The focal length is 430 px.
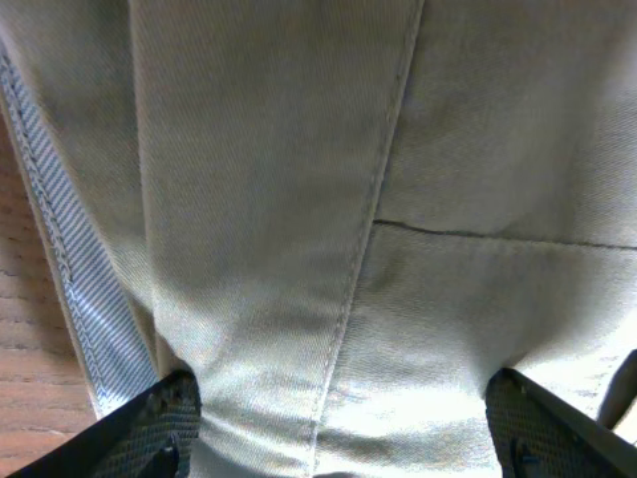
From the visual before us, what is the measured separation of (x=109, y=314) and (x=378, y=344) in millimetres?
54

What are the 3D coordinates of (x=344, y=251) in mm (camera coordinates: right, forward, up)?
(5, 81, -2)

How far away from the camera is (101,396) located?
0.094 meters

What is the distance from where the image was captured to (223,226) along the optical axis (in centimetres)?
7.9

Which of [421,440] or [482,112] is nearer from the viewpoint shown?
[482,112]

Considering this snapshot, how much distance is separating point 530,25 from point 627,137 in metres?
0.027

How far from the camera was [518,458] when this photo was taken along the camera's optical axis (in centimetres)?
7.9

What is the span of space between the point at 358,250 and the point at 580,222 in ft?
0.139

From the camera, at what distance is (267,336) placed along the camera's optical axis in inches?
3.45

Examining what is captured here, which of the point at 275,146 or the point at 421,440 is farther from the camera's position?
the point at 421,440

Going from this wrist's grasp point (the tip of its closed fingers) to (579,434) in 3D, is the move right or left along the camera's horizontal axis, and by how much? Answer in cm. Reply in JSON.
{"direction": "right", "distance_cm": 3.4}

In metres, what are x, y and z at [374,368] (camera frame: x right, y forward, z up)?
(0.012, 0.091, -0.028)

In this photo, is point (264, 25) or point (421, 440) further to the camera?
point (421, 440)

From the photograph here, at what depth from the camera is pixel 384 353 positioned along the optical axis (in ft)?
0.293

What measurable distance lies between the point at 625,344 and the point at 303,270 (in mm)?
72

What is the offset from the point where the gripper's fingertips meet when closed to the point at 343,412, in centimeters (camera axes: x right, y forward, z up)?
(0.1, 0.3, -0.6)

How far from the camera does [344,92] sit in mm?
68

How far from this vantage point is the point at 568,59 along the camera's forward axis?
0.215 ft

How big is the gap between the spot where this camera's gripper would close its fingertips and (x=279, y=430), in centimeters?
1.8

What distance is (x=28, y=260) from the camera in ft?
0.261

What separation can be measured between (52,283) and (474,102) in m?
0.081

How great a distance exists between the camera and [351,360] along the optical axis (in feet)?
0.297

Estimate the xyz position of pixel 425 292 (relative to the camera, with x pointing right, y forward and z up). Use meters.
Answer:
(0.021, 0.084, -0.011)
